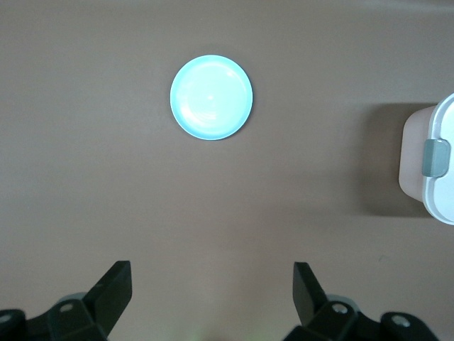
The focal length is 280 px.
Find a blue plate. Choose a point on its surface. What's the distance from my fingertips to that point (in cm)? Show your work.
Where the fingertips would meet: pixel (211, 277), depth: about 16.4 cm
Blue plate: pixel (211, 96), depth: about 62.3 cm
Ahead = object depth - fingertip depth = 62.3 - 16.4 = 45.9 cm
Right of the fingertips: about -2.9 cm
Down from the fingertips: about -23.6 cm
Total distance = sqrt(ahead^2 + right^2 + down^2) = sqrt(45.9^2 + (-2.9)^2 + (-23.6)^2) = 51.7 cm
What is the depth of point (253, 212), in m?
0.658
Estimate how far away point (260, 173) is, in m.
0.645
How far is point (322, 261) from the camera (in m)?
0.663
